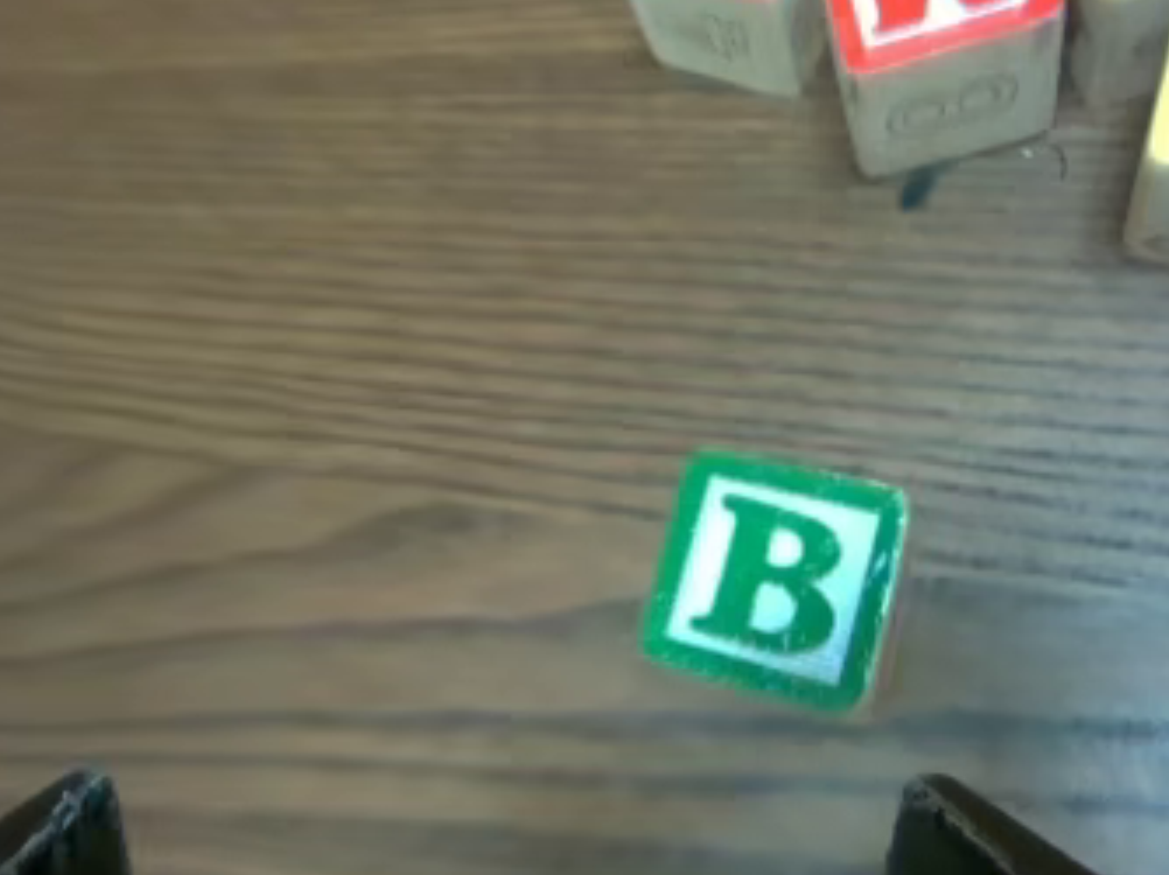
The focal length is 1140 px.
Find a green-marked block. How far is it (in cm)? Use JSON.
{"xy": [778, 565], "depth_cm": 14.7}
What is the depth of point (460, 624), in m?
0.19
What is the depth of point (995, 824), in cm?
8.0
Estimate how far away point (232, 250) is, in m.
0.24
